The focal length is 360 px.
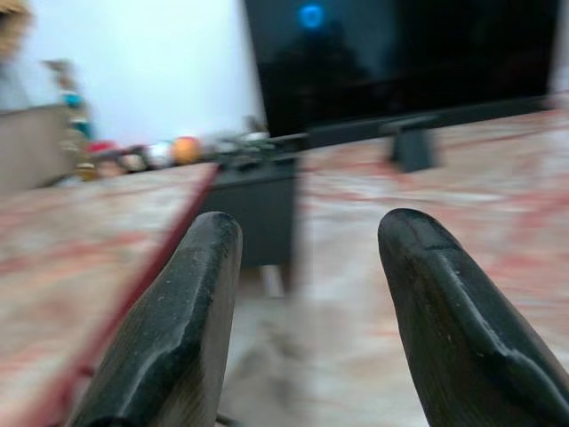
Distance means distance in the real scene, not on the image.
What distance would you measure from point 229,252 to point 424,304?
0.04 meters

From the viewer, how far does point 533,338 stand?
0.06 metres

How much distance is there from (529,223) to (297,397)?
1.090ft

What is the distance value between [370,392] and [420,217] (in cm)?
18.0

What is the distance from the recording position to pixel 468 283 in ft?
0.21

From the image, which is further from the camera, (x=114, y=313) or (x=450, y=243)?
(x=114, y=313)

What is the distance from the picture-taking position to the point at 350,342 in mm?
274

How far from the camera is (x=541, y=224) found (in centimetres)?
39.9

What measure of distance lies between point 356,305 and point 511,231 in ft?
0.69

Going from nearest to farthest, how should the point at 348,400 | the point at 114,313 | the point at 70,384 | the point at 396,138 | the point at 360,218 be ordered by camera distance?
the point at 348,400, the point at 70,384, the point at 114,313, the point at 360,218, the point at 396,138

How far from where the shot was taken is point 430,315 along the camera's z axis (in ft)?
0.23

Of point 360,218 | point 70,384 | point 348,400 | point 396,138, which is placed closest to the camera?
point 348,400

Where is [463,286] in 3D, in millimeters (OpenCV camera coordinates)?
(32, 13, 64)

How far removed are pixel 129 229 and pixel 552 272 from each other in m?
0.54

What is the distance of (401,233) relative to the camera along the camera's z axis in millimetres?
91

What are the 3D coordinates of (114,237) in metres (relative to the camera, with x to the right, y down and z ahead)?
(-0.256, 0.034, 0.537)

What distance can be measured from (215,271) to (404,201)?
47.0cm

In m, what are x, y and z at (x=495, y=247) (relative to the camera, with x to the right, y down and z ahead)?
(0.214, 0.034, 0.368)

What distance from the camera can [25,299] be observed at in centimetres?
41.0

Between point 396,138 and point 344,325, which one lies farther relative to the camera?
point 396,138

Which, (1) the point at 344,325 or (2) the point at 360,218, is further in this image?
(2) the point at 360,218

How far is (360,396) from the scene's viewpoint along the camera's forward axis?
0.756ft

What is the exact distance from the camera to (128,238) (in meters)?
0.52
